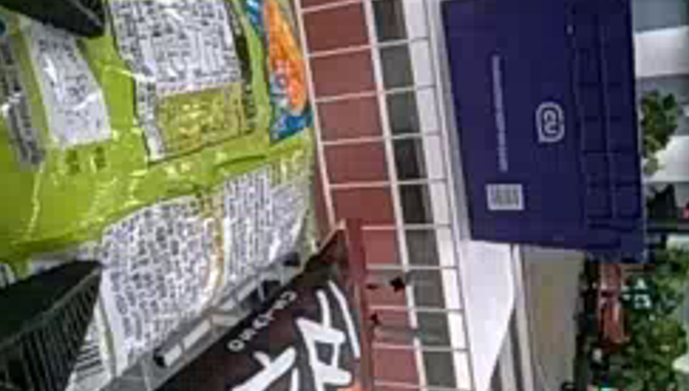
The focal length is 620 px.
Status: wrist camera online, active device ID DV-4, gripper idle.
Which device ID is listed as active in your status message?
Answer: DV-4
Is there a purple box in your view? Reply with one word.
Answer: Yes
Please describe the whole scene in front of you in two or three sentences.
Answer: A shiny lime-green package covered in printed text fills the left side, with a dark package bearing large white characters below it. A white wire grid runs down the middle, and a dark purple box with a barcode label is at the upper right. Some green leaves are visible along the right edge.
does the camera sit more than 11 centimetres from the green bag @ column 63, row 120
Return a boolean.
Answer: True
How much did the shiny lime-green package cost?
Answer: I can't tell its price from this photo.
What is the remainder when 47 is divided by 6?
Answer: The remainder is 5
